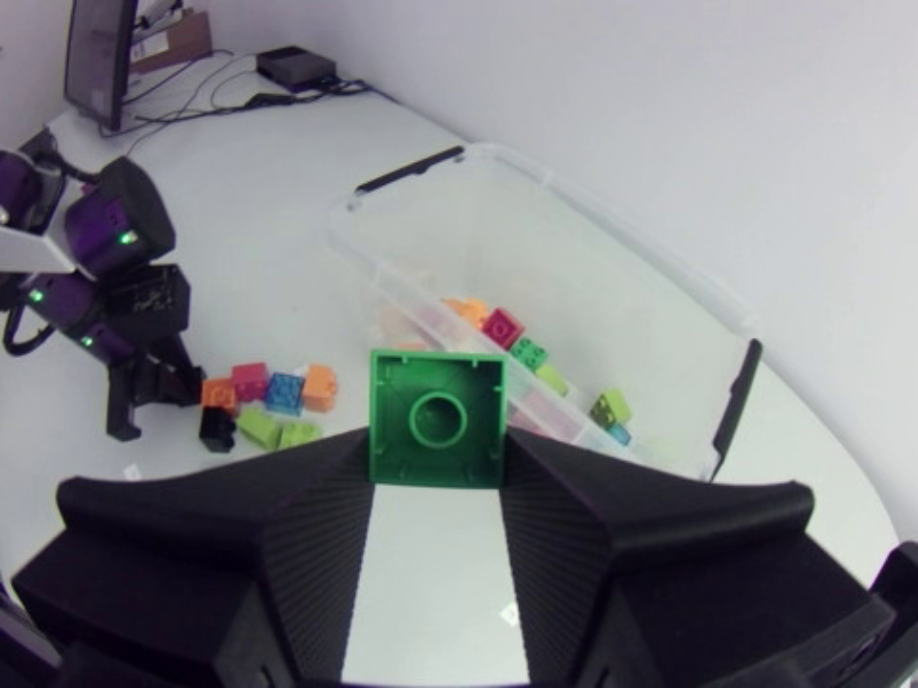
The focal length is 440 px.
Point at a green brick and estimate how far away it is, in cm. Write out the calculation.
Location: (435, 390)
Edge pixels: (435, 486), (439, 352)
Size in pixels = sqrt((439 - 435)^2 + (486 - 352)^2) = 134 px
Physical size ≈ 3.2 cm
Depth = focal length * physical size / size in pixels = 440 * 3.2 / 134 = 10.5 cm
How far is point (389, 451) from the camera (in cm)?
10.0
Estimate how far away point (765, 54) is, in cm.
30.3
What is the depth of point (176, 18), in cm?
88.3
